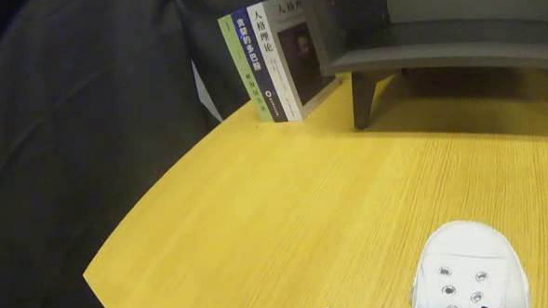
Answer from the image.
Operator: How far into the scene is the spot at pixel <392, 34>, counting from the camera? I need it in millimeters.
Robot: Approx. 437 millimeters.
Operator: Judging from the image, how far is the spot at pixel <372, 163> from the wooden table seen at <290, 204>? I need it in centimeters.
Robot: Approx. 11.5 centimeters.
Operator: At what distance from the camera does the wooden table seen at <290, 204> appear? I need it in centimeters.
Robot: Approx. 36.5 centimeters.
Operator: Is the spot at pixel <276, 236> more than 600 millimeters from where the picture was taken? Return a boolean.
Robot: False
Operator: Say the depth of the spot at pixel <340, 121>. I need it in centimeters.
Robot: Approx. 47.2 centimeters.
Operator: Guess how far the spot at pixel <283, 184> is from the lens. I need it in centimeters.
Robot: Approx. 40.3 centimeters.
